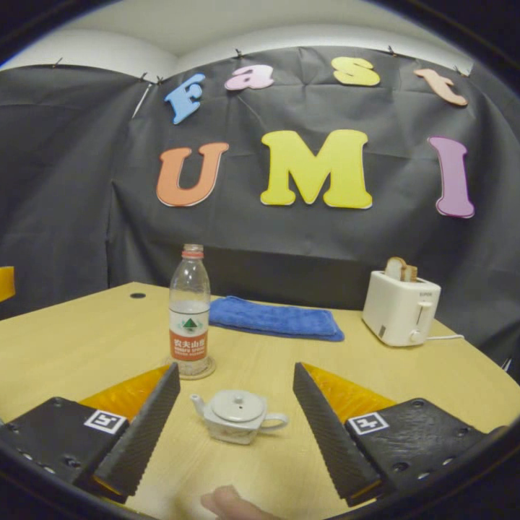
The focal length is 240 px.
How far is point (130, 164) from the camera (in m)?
0.868
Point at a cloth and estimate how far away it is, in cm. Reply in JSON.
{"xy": [291, 322], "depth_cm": 55.0}
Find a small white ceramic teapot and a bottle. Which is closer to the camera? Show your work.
Small white ceramic teapot: at (233, 414), depth ≈ 18.7 cm
Bottle: at (188, 300), depth ≈ 30.2 cm
Comparison: 18.7 < 30.2
Answer: small white ceramic teapot
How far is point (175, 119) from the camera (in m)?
0.823
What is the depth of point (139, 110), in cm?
80.7
